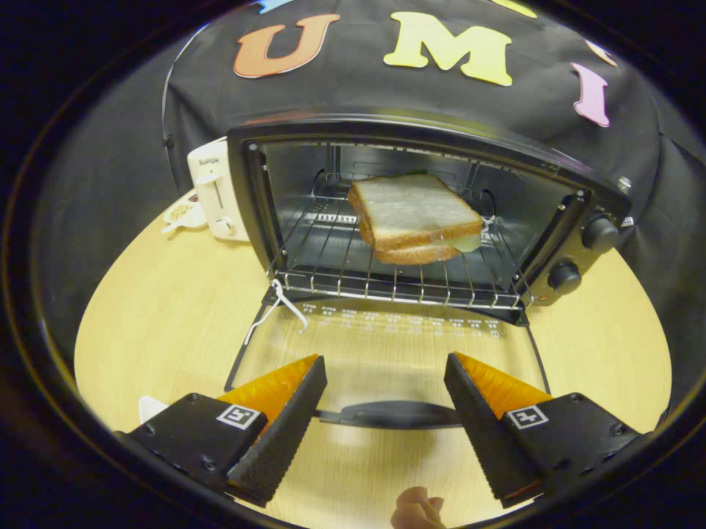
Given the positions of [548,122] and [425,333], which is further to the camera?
[548,122]

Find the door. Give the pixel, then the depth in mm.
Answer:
[382,345], 206 mm

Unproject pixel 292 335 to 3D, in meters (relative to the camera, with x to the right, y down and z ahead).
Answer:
(-0.059, 0.076, 0.215)

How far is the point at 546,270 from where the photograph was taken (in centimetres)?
16.9

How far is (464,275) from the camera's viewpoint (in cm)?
23.3

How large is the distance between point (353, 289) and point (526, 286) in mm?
164

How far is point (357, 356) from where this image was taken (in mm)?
198

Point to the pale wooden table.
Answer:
(161,308)

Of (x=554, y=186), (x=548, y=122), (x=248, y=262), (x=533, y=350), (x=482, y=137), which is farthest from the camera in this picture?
(x=548, y=122)

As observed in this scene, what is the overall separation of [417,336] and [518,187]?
21.1cm

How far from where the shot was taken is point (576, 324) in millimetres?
202

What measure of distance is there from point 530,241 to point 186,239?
1.601 feet

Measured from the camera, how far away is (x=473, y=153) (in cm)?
12.1

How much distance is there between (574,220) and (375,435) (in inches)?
10.10

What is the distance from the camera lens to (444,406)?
0.153 meters

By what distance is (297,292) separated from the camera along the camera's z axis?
0.222 metres

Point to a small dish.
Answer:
[179, 213]

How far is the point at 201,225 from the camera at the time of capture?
356 mm

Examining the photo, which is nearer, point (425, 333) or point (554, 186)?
point (554, 186)

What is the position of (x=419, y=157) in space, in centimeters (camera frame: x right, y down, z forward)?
(9.8, -19.4, 33.2)
